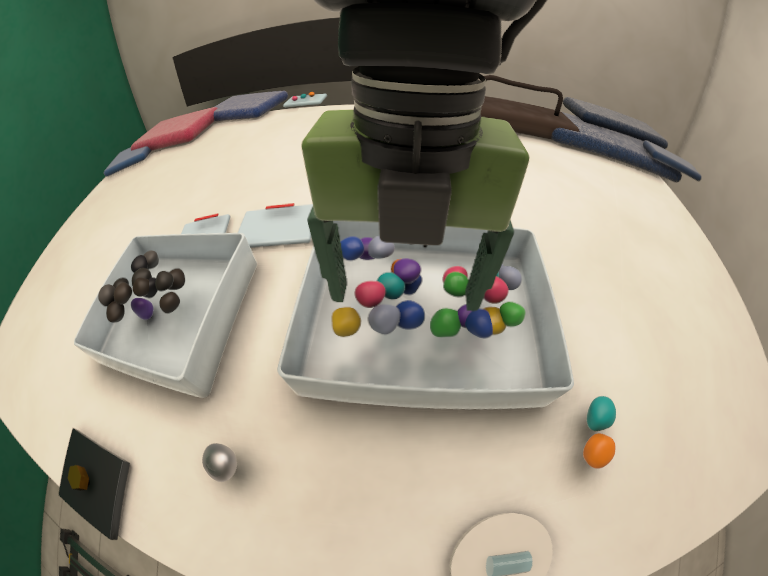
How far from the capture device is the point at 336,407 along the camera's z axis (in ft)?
0.959

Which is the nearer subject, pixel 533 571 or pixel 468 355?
pixel 533 571

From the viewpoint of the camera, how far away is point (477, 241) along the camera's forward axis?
0.391 metres

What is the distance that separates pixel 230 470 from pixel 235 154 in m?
0.700

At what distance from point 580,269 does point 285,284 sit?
0.439 m

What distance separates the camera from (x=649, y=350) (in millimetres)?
311

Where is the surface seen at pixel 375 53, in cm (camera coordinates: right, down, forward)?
(-0.3, -8.8, 8.9)

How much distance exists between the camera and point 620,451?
23.7cm

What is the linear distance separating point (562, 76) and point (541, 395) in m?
1.535

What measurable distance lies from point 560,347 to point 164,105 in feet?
6.933

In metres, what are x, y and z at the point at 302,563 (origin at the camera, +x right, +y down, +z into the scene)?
(-0.076, 0.256, 0.191)

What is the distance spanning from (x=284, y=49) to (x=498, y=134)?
49.44 inches

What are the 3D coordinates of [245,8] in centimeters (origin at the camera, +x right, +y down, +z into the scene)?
(-64.2, -129.5, 86.6)

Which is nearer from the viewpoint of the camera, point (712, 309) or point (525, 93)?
point (712, 309)

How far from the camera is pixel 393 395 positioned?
258mm

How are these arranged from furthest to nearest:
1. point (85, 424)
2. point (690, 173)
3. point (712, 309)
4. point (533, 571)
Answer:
point (690, 173)
point (712, 309)
point (85, 424)
point (533, 571)

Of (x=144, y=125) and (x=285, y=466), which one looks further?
(x=144, y=125)

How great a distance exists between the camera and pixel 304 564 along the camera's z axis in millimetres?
191

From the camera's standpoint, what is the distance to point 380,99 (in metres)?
0.106

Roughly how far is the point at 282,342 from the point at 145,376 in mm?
181

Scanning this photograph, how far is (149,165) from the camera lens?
2.242ft

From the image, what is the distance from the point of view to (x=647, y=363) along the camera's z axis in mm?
300

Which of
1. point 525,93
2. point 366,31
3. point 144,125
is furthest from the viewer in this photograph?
point 144,125
